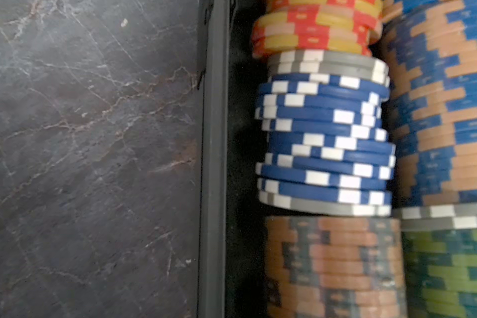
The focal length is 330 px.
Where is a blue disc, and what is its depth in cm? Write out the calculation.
Pixel: (320, 194)
Edges: (258, 186), (391, 200)
Apparent size = √((391 − 258)² + (200 − 186)²) = 134 px
Real size ≈ 3.6 cm
Distance = focal length × real size / apparent size = 330 × 3.6 / 134 = 8.9 cm
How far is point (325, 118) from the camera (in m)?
0.093
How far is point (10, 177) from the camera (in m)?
0.129
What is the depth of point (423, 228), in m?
0.098
